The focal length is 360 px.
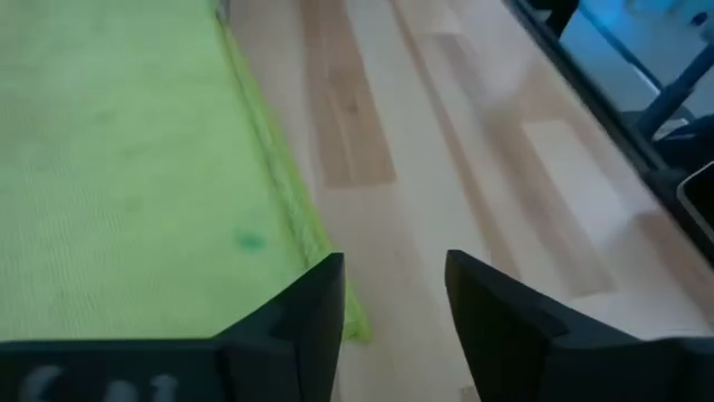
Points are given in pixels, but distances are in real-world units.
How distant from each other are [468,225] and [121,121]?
195 mm

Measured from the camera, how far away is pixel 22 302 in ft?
0.459

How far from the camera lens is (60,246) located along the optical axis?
154 mm

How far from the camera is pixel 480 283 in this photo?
0.080m

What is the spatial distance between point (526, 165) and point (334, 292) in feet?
0.542

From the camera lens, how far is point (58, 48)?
0.757ft

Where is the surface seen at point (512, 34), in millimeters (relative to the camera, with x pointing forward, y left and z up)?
(288, -123, 137)

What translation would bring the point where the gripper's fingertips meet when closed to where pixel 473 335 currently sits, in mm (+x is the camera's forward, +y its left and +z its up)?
(-26, -16, -11)

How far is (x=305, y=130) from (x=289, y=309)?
152 millimetres

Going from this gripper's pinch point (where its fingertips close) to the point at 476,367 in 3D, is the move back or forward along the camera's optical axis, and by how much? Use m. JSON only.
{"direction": "back", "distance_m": 0.027}

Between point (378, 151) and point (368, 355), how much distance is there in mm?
108

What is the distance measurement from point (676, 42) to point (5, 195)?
9.301 ft

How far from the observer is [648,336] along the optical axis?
6.00 inches

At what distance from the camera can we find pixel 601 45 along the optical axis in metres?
1.957

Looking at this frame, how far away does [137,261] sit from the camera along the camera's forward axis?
0.153 metres

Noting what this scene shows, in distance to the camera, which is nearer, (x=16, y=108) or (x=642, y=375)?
(x=642, y=375)

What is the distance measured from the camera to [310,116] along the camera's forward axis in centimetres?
21.3

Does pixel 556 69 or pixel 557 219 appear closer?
pixel 557 219

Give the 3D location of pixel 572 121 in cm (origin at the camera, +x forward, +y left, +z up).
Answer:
(23.1, -13.7, 5.4)

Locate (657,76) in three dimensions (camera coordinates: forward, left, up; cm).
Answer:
(181.0, -150.7, 64.9)

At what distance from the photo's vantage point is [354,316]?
0.147m

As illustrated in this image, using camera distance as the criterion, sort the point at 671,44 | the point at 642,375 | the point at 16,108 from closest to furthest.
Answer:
1. the point at 642,375
2. the point at 16,108
3. the point at 671,44

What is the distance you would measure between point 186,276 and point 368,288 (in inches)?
3.02

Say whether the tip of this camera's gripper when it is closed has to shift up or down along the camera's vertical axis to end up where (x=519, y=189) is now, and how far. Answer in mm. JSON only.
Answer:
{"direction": "up", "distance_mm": 27}

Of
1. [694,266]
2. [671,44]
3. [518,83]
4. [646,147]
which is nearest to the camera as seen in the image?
[694,266]

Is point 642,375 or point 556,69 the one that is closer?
point 642,375

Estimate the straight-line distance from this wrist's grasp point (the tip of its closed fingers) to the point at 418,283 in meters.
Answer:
0.053
